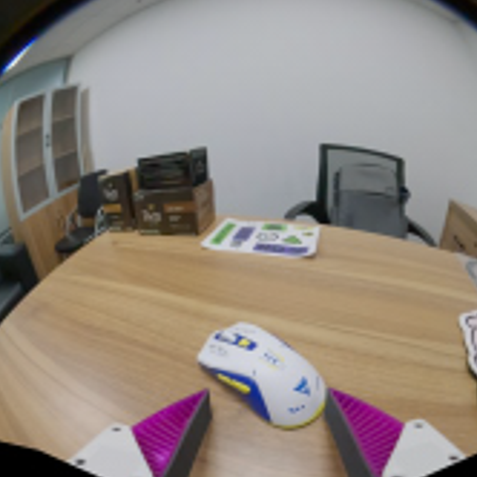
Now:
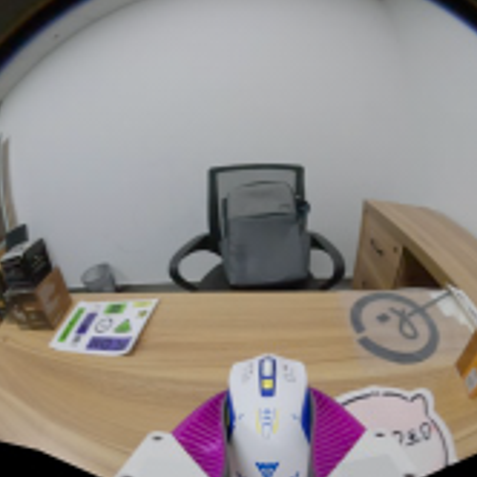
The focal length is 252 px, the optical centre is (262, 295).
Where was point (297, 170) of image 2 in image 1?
[398, 162]
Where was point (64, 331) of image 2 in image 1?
[216, 237]
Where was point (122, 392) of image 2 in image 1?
[313, 283]
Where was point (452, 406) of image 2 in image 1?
out of view
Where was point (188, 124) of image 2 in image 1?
[294, 102]
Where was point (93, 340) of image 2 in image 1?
[260, 245]
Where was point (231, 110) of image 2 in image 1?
[336, 97]
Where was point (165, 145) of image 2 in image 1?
[270, 116]
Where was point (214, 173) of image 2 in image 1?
[325, 149]
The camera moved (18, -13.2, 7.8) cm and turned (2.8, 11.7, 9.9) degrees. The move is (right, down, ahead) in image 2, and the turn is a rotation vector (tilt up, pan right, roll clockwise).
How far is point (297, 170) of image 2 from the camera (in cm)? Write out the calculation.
Same point in image 1: (398, 162)
Lens distortion: too large to triangulate
Depth by eye ≈ 103.9 cm
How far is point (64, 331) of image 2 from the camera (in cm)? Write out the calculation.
Same point in image 1: (216, 237)
Lens distortion: too large to triangulate
Depth by eye ≈ 35.8 cm
